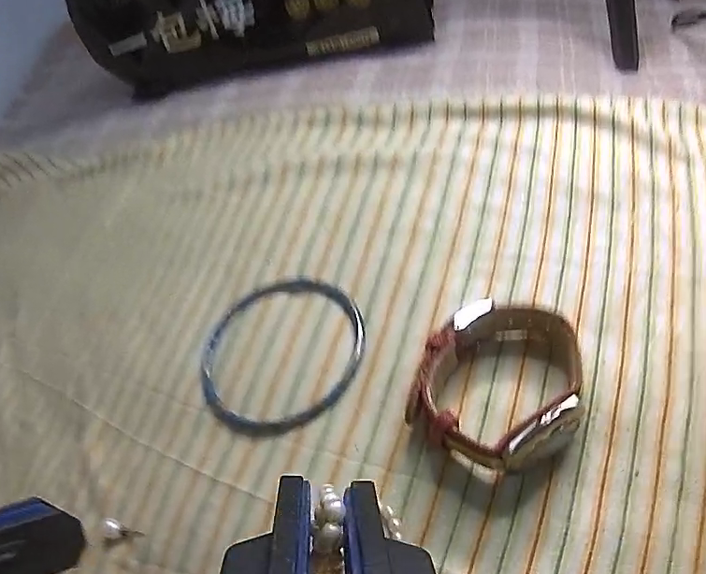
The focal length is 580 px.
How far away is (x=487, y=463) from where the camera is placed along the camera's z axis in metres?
0.174

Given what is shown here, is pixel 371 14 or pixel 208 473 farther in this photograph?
pixel 371 14

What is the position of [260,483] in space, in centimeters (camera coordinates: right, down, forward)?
(-3.4, 7.3, 20.3)

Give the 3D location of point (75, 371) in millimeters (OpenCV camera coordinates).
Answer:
(-137, 40, 259)

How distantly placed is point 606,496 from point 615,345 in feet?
0.186

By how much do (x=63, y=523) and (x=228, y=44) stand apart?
0.317 meters

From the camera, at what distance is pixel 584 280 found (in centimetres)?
21.5

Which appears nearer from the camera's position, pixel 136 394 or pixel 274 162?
pixel 136 394

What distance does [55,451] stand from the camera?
0.236 metres

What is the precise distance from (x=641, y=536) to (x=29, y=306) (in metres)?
0.322

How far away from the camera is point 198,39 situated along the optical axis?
0.355 metres

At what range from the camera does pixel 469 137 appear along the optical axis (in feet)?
0.903

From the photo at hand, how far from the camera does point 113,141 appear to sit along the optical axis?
37.7 centimetres

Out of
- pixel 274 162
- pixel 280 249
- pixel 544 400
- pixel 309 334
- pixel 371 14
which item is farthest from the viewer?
pixel 371 14

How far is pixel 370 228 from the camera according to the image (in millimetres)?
261

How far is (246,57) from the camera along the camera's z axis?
1.192 ft

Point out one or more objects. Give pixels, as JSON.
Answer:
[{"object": "pearl necklace", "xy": [331, 517]}]

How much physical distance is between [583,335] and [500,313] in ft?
0.113
